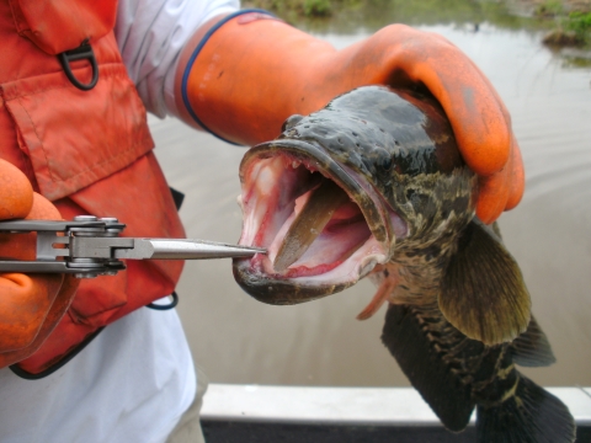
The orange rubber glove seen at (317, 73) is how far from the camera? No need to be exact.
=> It's about 45 cm away.
